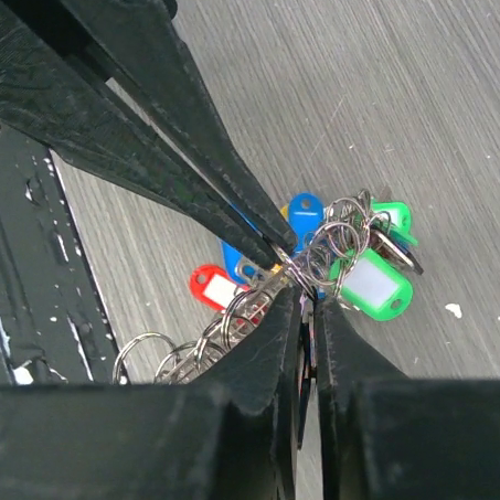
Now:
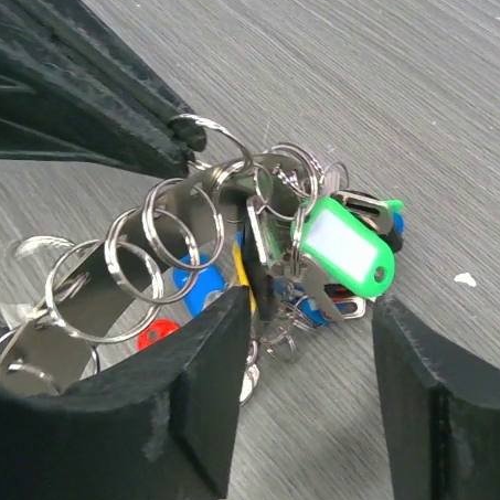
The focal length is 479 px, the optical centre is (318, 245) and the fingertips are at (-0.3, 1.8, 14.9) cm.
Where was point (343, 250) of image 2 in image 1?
[371, 286]
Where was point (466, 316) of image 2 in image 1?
[442, 340]
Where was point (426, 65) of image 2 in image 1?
out of view
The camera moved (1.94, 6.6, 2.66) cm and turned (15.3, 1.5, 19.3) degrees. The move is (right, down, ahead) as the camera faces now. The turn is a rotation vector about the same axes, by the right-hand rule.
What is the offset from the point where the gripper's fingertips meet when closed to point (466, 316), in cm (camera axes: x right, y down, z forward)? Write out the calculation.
Same point in image 1: (442, 340)
Lens distortion: small
Corrected for the turn = (442, 340) rotated by (-15.3, -1.5, -19.3) degrees = (487, 430)
Disparity in y = 430 - 316 = 114 px
Pixels from centre = 430 - 245 = 185 px
Depth = (focal length * move down - pixels from centre * move ahead) / disparity = (479 * 6.6 - 185 * 2.66) / 114 = (3161.4 - 492.1) / 114 = 2669.3 / 114 = 23.4 cm
Right of the camera = (x - centre x) * depth / focal length = (466 - 318) * 23.4 / 479 = 7.2 cm
Down from the camera = (y - centre y) * depth / focal length = (316 - 245) * 23.4 / 479 = 3.5 cm
From the fingertips = (right, down, depth) - fingertips = (7.2, 3.5, 23.4) - (-0.3, 1.8, 14.9) = (7.5, 1.7, 8.5) cm
Between the fingers? no
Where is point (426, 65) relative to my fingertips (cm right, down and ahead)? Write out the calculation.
Same point in image 1: out of view, so can't triangulate
Estimated depth ≈ 29.9 cm
Right of the camera = (x - centre x) * depth / focal length = (426 - 318) * 29.9 / 479 = 6.7 cm
Down from the camera = (y - centre y) * depth / focal length = (65 - 245) * 29.9 / 479 = -11.2 cm
From the fingertips = (right, down, depth) - fingertips = (6.7, -11.2, 29.9) - (-0.3, 1.8, 14.9) = (7.0, -13.0, 15.0) cm
Between the fingers? no
